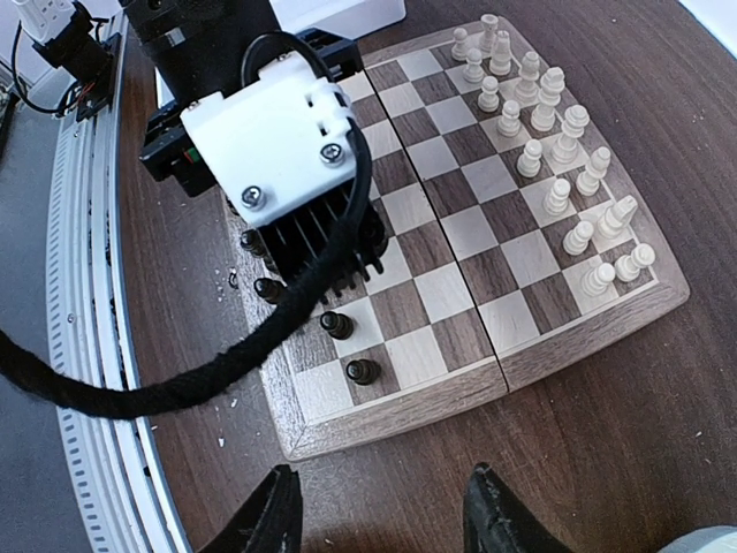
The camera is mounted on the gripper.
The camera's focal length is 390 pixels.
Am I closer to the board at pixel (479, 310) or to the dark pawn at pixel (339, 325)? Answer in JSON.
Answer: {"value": "dark pawn"}
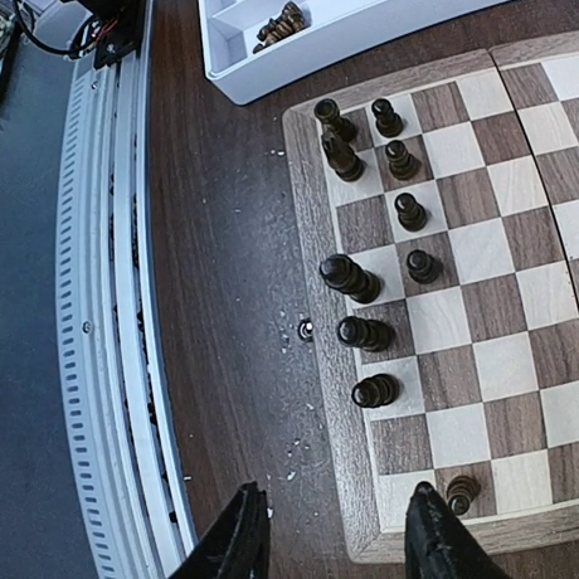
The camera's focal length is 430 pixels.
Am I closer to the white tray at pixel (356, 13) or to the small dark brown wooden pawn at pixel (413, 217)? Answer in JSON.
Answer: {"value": "small dark brown wooden pawn"}
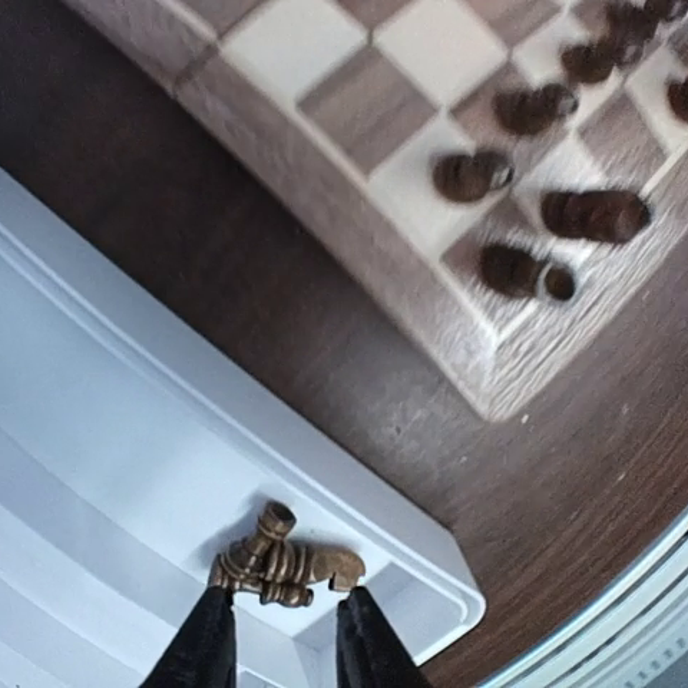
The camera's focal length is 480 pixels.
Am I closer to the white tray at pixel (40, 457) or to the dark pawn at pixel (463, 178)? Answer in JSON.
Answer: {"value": "dark pawn"}
